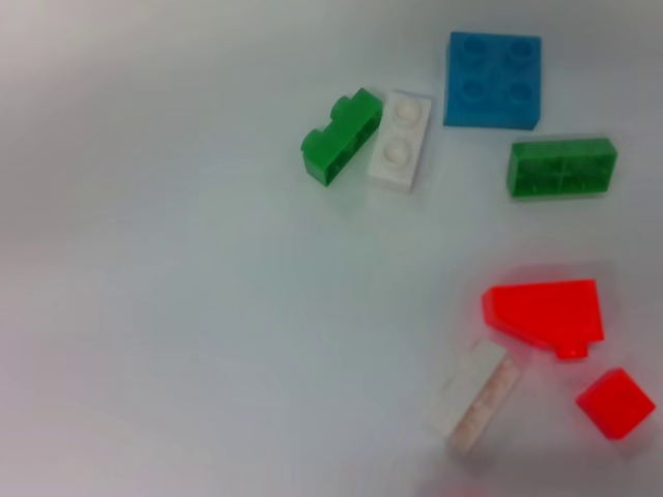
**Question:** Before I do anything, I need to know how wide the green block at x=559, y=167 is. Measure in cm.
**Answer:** roughly 1.9 centimetres

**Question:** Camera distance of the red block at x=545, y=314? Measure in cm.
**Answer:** Depth: 19.4 centimetres.

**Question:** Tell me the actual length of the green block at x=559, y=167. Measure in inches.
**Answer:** Around 1.3 inches, longest side.

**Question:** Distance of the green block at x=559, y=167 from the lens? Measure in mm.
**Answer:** Roughly 206 millimetres from the viewpoint.

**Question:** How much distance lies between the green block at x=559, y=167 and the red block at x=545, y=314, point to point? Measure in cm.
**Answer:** roughly 4.9 centimetres

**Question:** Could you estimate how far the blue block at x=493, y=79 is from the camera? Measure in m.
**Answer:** Looks like 0.218 metres.

